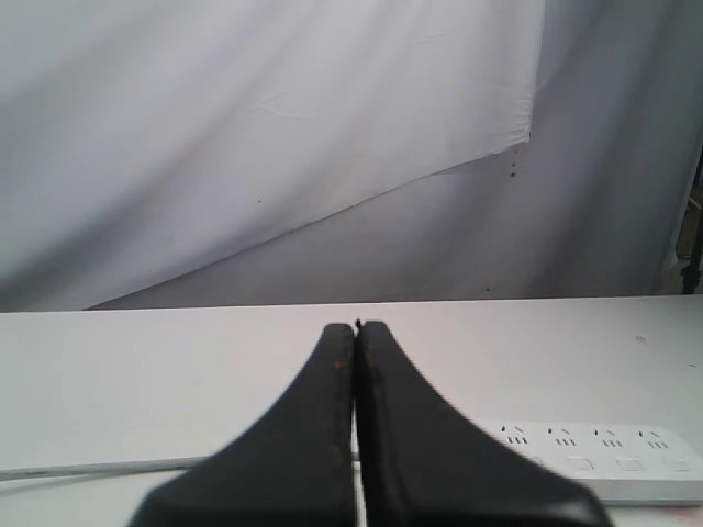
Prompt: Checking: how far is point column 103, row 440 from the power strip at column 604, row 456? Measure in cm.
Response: 40.1 cm

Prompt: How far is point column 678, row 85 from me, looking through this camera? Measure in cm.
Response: Its depth is about 99.6 cm.

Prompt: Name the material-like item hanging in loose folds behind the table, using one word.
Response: Sheet

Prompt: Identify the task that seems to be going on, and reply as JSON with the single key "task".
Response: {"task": "handling a power strip on a white table"}

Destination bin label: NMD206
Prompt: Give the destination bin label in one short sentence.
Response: The destination bin label is NMD206.

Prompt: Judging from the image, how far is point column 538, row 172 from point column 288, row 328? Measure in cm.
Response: About 57.5 cm, straight-line.

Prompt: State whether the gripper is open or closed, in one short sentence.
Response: The gripper is closed.

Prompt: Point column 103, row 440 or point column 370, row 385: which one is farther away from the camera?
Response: Point column 103, row 440 is more distant.

